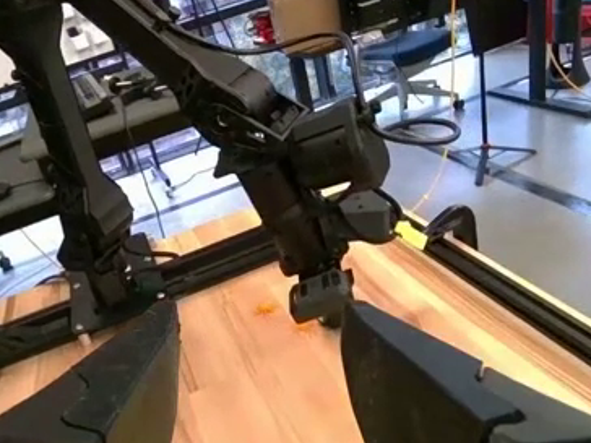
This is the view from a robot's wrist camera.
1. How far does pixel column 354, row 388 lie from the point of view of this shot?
9.8 centimeters
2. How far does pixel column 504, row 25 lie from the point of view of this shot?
345.3 centimeters
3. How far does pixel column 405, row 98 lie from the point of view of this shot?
349.9 centimeters
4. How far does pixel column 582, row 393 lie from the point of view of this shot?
44.5 centimeters
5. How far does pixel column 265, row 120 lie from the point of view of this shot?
46.0 centimeters
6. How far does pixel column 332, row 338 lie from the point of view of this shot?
55.3 centimeters
